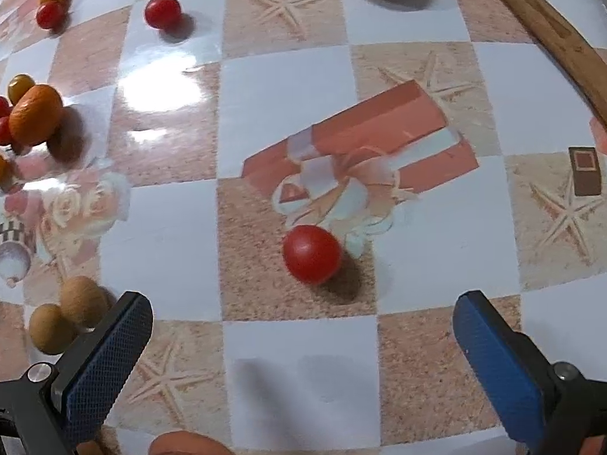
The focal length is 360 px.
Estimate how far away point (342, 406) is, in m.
0.132
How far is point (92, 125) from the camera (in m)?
0.177
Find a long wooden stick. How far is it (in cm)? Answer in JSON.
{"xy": [544, 22], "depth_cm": 14.6}
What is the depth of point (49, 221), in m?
0.168
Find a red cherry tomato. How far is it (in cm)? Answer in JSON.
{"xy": [311, 251], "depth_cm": 13.0}
